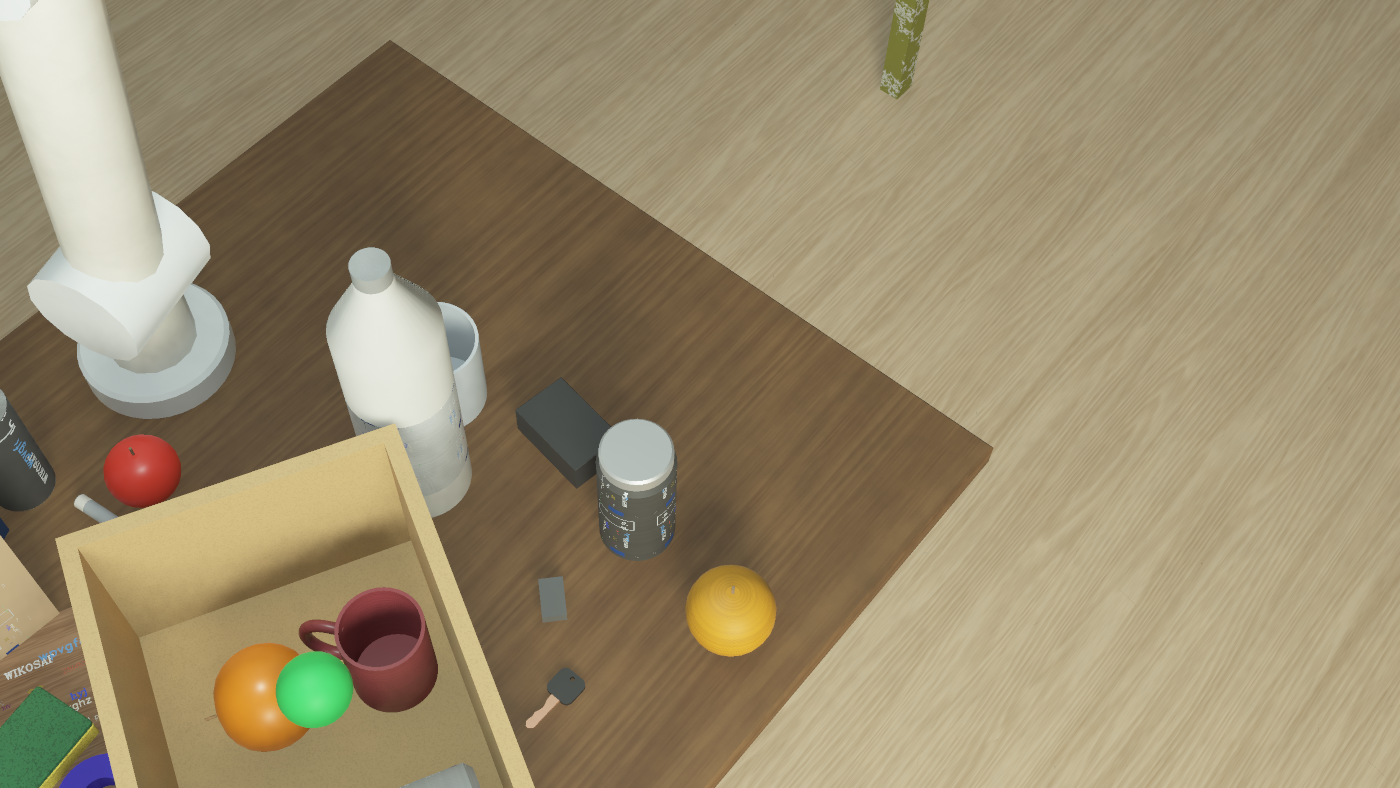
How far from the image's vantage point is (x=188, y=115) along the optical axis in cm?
257.4

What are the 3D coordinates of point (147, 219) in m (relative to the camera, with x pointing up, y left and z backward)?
(0.138, 0.437, -1.258)

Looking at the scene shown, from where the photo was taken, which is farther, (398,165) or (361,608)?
(398,165)

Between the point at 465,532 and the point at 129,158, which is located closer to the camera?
the point at 129,158

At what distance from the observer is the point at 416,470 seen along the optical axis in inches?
51.40

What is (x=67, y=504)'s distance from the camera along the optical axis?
1.38m

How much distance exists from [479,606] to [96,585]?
0.31 meters

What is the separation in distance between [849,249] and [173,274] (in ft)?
4.36

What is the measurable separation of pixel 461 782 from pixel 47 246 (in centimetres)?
157.3

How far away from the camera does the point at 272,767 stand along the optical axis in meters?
1.25

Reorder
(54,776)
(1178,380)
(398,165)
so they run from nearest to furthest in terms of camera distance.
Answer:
(54,776), (398,165), (1178,380)

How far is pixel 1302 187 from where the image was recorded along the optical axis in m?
2.56

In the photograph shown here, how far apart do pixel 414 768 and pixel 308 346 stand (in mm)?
422

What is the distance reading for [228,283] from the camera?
1504 mm

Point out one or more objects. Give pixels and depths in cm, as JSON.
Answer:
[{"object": "ball", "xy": [314, 689], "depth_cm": 116.8}, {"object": "key", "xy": [558, 693], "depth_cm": 129.5}]

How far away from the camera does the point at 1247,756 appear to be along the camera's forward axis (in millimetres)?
2056

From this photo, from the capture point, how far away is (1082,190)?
2.54 m

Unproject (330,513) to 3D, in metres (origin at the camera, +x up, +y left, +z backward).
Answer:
(-0.096, 0.296, -1.274)
